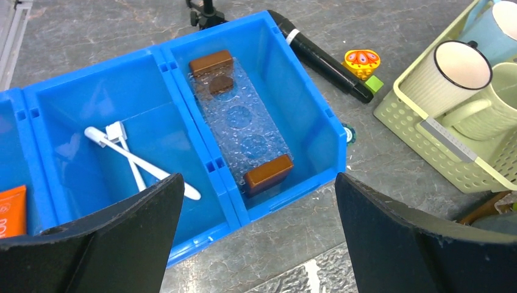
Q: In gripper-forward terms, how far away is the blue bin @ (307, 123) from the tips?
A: 17.1 centimetres from the fingertips.
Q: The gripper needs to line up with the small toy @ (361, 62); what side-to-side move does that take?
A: About 17.2 centimetres to the right, I think.
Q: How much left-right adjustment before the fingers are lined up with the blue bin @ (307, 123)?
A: I'd say 6.4 centimetres to the right.
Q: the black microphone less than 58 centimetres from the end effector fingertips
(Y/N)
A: Y
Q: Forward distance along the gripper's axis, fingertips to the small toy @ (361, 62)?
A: About 31.1 centimetres along the axis.
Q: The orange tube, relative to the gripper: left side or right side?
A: I'd say left.
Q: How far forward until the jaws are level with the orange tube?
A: About 5.4 centimetres.
